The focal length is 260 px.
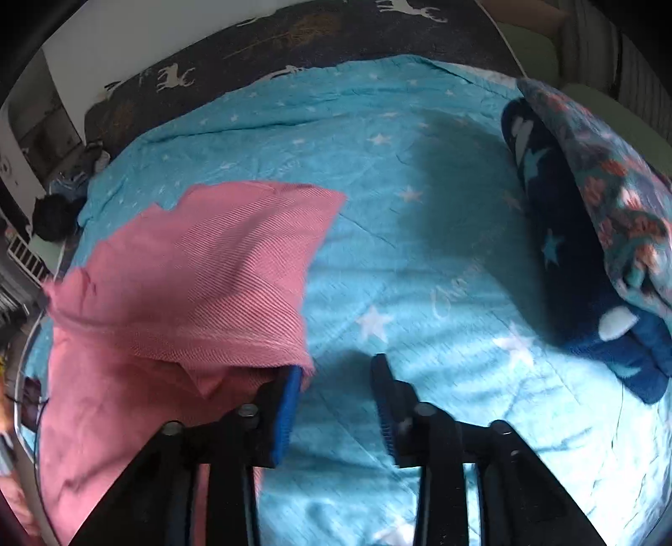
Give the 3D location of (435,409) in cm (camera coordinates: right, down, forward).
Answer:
(3.2, 3.8, 7.5)

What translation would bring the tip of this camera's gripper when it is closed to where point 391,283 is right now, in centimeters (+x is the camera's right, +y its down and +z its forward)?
(3.0, -4.2, 2.1)

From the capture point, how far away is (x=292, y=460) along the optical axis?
98mm

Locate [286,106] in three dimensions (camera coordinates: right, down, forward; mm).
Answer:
(-126, -453, 501)

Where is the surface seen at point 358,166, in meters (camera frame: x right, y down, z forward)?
(0.019, -0.119, 0.222)

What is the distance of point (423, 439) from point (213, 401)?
0.315ft

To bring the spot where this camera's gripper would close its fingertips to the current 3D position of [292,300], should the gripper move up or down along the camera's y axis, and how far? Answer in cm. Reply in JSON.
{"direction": "up", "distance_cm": 3.3}

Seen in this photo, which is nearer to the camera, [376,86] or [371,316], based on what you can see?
[371,316]

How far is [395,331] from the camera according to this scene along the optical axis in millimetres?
132

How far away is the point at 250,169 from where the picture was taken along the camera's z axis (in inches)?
10.86

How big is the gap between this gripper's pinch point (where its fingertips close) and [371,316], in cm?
3.0

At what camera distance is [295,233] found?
160mm

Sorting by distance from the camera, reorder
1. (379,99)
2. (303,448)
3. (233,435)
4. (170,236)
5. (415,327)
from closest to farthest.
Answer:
(233,435) → (303,448) → (415,327) → (170,236) → (379,99)

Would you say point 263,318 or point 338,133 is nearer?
point 263,318

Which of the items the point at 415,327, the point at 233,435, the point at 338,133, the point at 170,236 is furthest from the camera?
the point at 338,133

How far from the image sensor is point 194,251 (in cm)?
17.3

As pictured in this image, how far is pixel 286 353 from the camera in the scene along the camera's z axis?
10.7 cm

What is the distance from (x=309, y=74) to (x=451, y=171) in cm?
54.8

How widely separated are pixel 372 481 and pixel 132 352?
0.14m

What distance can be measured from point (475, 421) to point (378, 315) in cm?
7.6

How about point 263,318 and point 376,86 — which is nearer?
point 263,318

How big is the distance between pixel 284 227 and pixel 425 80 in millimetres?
687

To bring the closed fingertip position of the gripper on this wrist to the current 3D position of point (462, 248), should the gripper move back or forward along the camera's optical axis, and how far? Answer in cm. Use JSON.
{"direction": "forward", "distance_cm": 3.0}

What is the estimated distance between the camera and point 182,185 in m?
0.31

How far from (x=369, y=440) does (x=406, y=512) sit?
0.130 ft

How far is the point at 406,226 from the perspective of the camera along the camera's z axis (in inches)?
6.87

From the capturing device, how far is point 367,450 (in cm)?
9.9
